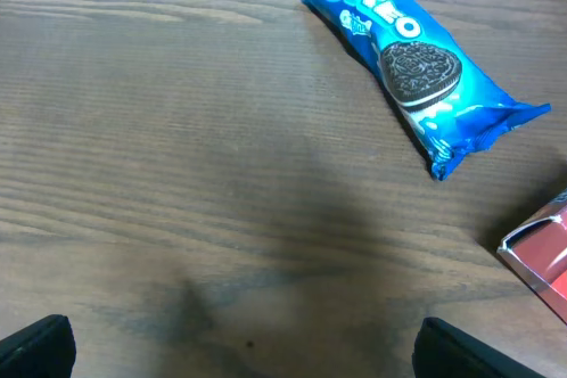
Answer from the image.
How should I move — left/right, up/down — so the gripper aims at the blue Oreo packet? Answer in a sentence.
You point straight at the blue Oreo packet after moving 10.9 cm right and 3.4 cm up.
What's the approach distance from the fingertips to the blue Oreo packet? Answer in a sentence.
The fingertips would draw even with the blue Oreo packet after a forward move of 11.3 cm.
